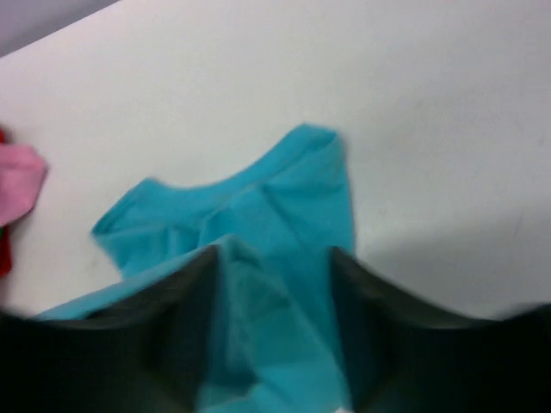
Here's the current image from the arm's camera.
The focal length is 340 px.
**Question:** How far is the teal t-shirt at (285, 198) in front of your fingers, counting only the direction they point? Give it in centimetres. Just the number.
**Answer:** 9.7

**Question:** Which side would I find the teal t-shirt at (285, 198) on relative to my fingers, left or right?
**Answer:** right

